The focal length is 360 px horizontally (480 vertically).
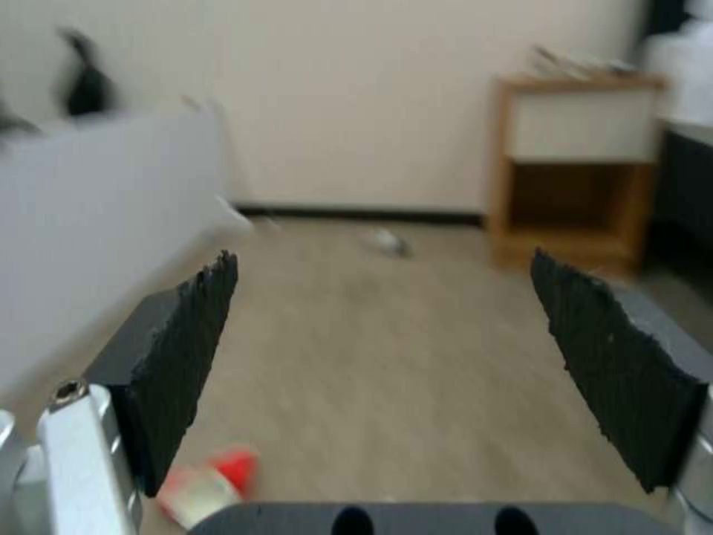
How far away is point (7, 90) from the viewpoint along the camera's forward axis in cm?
171.6

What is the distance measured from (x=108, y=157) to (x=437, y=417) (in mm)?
1031

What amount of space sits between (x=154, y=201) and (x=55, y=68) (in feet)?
3.142

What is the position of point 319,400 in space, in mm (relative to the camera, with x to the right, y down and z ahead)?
(-82, 217, 788)

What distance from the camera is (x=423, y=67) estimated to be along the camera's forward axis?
132.6 centimetres

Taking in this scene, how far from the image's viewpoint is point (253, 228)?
61.28 inches

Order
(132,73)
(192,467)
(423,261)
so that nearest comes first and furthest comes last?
1. (192,467)
2. (423,261)
3. (132,73)

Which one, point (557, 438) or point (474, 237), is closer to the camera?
point (557, 438)

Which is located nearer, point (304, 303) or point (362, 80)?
point (304, 303)

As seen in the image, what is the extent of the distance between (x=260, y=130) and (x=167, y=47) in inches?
17.90

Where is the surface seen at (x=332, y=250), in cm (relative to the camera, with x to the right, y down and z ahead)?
(-9.4, -4.9, 136.2)

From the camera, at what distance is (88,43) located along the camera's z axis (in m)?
1.552

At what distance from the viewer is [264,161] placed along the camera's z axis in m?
1.569

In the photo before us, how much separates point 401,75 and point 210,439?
111.6 cm

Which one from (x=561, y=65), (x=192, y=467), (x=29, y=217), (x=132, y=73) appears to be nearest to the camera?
(x=192, y=467)

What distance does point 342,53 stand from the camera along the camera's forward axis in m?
1.365

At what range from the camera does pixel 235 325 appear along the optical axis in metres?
1.011

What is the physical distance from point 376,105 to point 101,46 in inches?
47.67

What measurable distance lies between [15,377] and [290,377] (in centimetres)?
62.5

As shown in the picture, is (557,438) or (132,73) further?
(132,73)

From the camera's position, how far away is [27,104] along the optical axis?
1719 mm

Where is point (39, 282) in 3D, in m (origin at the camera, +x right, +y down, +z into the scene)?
(-0.763, 0.027, 0.861)

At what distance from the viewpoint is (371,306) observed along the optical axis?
1.065 meters
